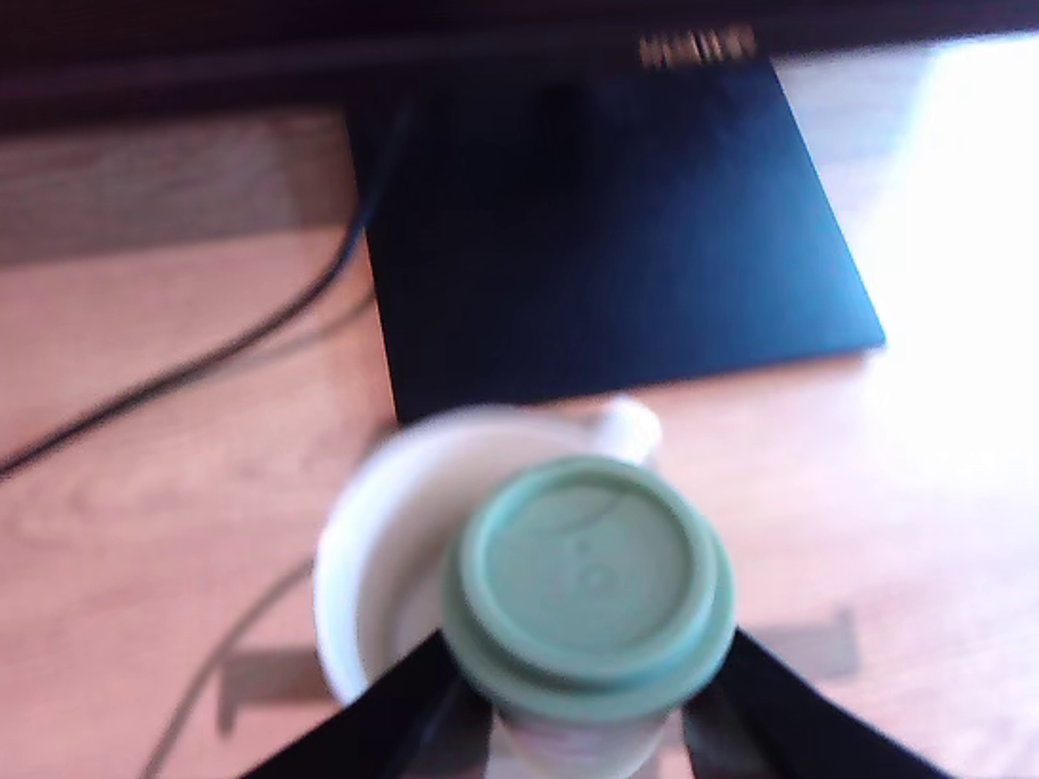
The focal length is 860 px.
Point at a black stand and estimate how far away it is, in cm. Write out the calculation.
Pixel: (620, 232)
Endpoints: (372, 265), (825, 198)
Size in the image = sqrt((825 - 372)^2 + (265 - 198)^2) = 458 px
True size ≈ 17.9 cm
Depth = focal length * true size / size in the image = 860 * 17.9 / 458 = 33.6 cm
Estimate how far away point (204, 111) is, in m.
0.208
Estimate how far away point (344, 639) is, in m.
0.192
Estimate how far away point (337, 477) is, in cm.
28.8
